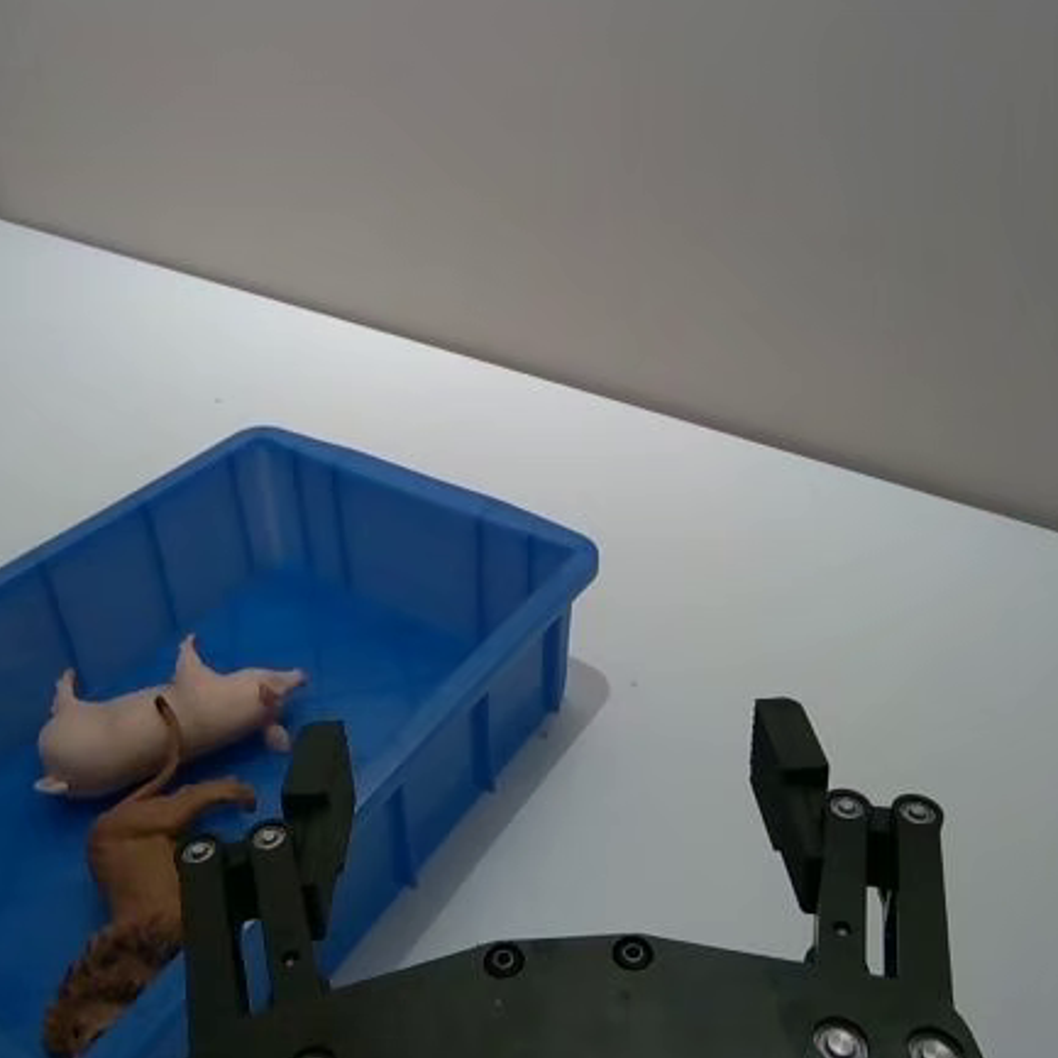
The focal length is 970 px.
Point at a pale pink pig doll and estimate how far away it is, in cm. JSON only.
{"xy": [101, 748], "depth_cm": 32.5}
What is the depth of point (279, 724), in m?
0.371
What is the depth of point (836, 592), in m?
0.450
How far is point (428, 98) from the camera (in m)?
0.577
